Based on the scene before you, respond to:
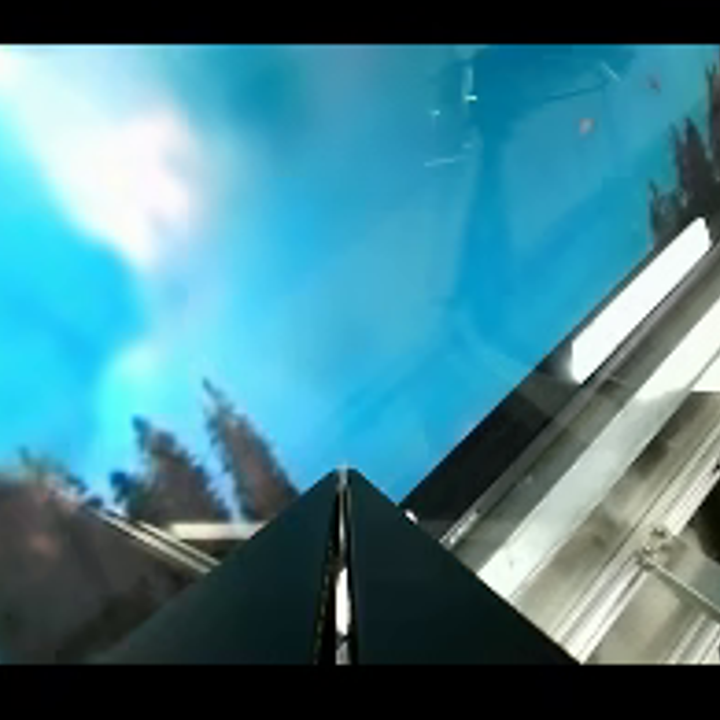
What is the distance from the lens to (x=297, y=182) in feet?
1.477

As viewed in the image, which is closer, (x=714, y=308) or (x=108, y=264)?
(x=108, y=264)

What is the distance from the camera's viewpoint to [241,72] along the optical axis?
1.388 feet

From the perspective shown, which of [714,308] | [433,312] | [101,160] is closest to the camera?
[101,160]

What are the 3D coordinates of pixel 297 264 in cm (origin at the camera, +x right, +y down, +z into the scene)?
(-3.2, -4.9, 45.5)

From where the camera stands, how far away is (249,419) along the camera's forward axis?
0.447m

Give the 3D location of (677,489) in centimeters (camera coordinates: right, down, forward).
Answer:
(25.0, 10.2, 70.3)

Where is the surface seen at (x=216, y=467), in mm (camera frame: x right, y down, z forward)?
(-71, 53, 437)

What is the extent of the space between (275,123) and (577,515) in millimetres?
354

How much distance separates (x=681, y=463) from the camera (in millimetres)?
717

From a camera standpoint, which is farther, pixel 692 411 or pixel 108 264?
pixel 692 411

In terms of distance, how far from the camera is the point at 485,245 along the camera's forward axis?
1.797ft

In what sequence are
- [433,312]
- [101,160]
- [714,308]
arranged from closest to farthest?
[101,160] → [433,312] → [714,308]

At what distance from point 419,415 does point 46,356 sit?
0.229 meters

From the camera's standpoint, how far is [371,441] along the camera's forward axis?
0.503 metres

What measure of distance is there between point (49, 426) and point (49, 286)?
60mm

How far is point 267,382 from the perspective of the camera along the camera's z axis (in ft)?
1.481

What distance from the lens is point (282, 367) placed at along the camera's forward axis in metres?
0.457

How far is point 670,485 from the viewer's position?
706mm

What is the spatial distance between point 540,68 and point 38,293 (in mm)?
350

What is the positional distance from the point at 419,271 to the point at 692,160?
0.992 feet

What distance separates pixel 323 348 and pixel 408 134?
0.130 meters

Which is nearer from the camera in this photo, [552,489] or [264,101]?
[264,101]
